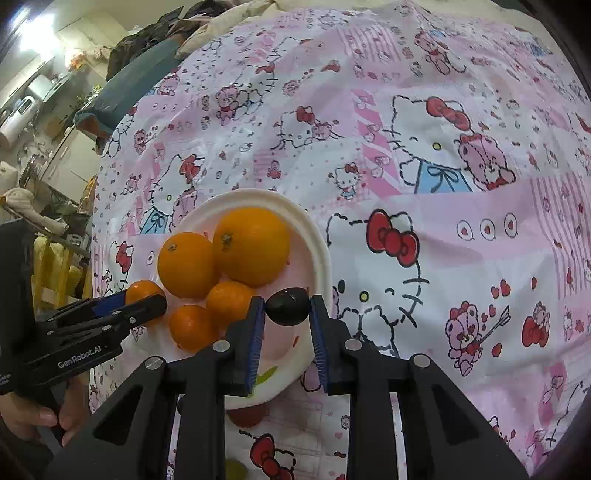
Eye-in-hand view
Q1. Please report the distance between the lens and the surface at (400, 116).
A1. ~18.7 cm

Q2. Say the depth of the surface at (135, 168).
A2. ~32.7 cm

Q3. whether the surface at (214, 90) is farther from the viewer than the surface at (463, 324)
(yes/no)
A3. yes

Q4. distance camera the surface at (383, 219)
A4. ~16.0 cm

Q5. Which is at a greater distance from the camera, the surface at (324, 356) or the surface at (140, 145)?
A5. the surface at (140, 145)

